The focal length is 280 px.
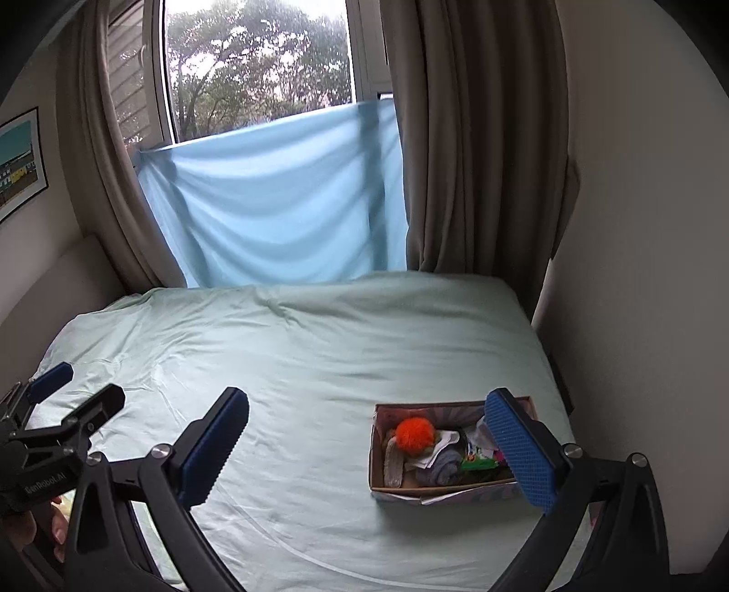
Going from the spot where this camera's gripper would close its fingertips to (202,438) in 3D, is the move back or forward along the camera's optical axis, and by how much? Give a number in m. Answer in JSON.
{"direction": "back", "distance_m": 0.052}

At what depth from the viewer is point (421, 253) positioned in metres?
0.93

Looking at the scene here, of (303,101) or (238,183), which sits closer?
(303,101)

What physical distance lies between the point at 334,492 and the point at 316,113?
45.25 inches

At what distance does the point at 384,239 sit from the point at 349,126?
49.3cm

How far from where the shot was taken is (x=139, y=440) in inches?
21.32

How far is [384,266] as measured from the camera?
123.1cm

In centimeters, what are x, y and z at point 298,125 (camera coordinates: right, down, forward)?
(-25.0, -69.6, 86.1)

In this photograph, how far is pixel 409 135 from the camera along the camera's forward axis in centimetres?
68.3

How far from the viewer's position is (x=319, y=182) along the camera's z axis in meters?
1.00

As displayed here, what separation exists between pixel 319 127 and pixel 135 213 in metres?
0.92

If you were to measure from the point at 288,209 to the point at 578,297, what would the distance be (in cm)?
112.3

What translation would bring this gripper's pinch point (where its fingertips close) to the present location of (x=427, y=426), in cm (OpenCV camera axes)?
(11.2, 17.4, 34.4)

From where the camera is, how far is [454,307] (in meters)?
0.81

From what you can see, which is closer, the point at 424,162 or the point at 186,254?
the point at 424,162

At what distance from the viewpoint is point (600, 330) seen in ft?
1.88

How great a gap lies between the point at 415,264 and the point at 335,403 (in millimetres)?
578

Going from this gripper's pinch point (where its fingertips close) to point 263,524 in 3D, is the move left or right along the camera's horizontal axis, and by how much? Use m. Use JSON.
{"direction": "left", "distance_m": 0.205}

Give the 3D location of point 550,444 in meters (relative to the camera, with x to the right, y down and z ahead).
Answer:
(0.063, 0.045, 0.072)

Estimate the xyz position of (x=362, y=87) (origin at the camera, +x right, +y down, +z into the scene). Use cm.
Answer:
(-0.9, -80.3, 76.6)

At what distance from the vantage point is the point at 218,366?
755 mm

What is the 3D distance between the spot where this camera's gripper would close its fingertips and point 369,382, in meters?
0.56

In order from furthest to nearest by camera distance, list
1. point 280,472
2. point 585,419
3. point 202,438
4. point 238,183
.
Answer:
point 238,183, point 585,419, point 280,472, point 202,438

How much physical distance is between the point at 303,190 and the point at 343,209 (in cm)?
18.2

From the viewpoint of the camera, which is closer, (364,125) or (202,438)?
(202,438)

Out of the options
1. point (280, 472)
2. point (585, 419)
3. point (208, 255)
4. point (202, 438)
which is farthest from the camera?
point (208, 255)

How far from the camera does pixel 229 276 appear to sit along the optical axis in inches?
51.45
